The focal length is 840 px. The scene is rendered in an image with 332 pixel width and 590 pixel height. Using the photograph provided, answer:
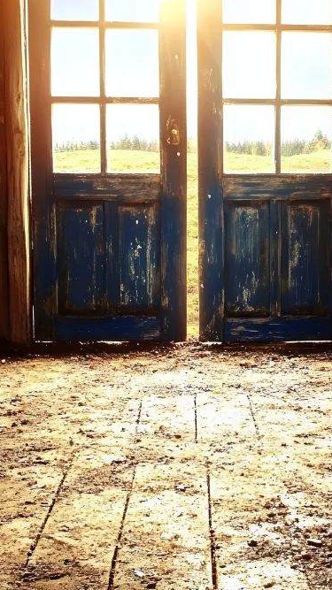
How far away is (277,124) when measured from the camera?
4.28m

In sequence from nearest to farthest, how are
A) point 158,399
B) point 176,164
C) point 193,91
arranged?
point 158,399, point 176,164, point 193,91

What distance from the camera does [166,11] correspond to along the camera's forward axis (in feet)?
13.8

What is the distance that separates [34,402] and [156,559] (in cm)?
154

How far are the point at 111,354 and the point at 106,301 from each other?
0.35 metres

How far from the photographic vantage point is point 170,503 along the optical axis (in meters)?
2.02

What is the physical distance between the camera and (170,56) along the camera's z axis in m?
4.23

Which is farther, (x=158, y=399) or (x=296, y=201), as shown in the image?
(x=296, y=201)

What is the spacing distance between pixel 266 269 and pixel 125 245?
730mm

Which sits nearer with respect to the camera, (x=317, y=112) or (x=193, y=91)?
(x=317, y=112)

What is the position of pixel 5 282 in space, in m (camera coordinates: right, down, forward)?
(-0.80, -0.06, 4.22)

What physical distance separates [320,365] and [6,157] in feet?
5.97

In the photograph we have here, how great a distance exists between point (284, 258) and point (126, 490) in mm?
2411

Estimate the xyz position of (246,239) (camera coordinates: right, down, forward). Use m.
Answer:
(0.41, -0.28, 4.32)

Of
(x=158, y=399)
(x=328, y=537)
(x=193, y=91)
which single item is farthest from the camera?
(x=193, y=91)

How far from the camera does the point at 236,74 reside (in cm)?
427

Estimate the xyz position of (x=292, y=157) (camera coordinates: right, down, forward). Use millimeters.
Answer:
(642, -697, 4294)

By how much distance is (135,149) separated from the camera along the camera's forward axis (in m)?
4.30

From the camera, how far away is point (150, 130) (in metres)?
4.30

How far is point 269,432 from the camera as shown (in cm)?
267

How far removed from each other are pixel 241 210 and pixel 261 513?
2.56 meters

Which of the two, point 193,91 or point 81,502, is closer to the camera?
point 81,502

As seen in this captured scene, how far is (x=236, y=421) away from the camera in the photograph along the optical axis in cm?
283
